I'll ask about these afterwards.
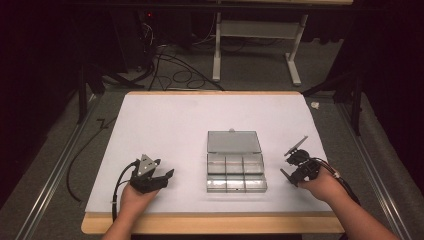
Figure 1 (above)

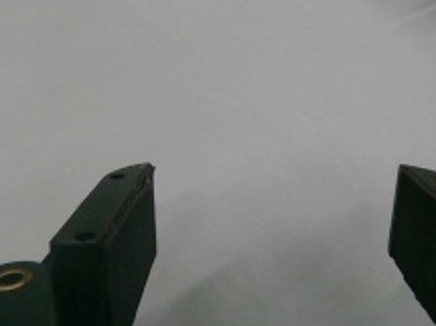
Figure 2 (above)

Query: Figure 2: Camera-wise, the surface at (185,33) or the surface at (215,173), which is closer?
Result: surface at (215,173)
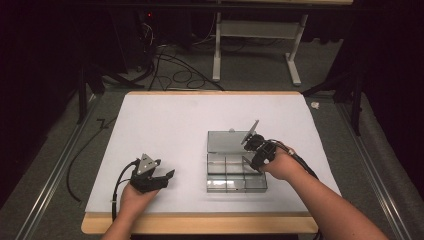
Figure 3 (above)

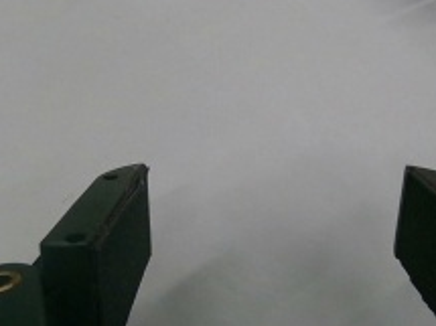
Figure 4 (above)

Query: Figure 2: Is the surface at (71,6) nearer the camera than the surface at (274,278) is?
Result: No.
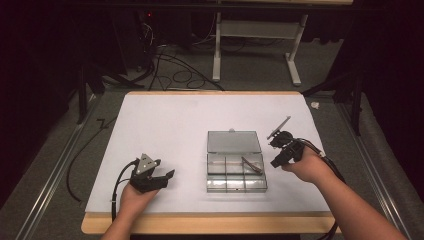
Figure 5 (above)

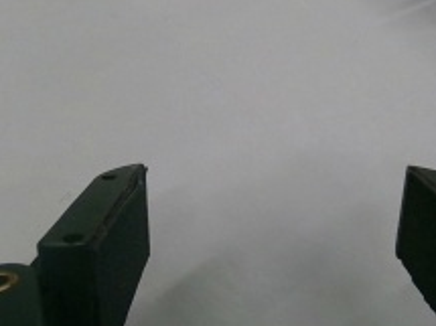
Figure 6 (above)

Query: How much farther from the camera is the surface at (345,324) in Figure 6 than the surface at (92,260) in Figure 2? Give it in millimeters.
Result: 43
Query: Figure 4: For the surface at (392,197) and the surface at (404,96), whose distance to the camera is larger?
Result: surface at (404,96)
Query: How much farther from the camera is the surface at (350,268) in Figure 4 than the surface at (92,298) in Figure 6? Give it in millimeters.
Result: 53
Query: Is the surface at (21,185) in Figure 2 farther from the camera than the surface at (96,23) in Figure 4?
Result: No.
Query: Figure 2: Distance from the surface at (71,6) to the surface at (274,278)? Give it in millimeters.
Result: 162
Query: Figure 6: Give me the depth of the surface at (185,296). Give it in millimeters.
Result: 116
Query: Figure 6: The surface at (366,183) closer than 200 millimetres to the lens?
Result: Yes.
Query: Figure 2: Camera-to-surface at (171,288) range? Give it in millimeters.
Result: 120
